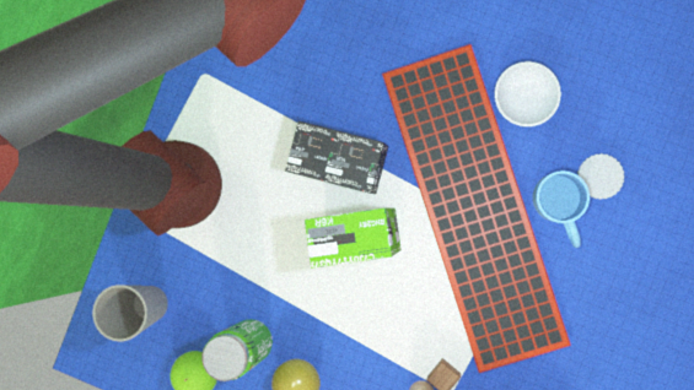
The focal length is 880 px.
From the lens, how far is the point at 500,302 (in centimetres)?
119.7

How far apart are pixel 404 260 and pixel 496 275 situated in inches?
5.07

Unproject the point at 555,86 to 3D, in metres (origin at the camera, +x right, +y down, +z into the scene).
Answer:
(0.284, -0.148, 1.183)

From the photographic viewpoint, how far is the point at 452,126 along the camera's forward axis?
3.966 ft

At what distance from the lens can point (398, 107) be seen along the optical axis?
4.000 ft

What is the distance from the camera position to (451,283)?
1.207 m

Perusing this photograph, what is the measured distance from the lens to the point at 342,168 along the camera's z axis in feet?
3.818

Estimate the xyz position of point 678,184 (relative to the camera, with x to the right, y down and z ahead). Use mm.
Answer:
(450, -14, 1180)

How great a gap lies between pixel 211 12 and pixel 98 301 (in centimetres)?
54.9

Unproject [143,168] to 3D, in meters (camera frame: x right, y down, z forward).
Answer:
(-0.234, -0.031, 1.021)

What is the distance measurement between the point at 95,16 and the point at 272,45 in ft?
0.623

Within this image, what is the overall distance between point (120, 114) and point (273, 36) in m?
0.924

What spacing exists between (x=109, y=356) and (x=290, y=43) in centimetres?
52.0

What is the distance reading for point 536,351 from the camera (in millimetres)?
1190

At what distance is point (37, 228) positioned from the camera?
1.535m

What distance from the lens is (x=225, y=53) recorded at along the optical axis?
0.805m

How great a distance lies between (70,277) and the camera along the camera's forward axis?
1.751 meters
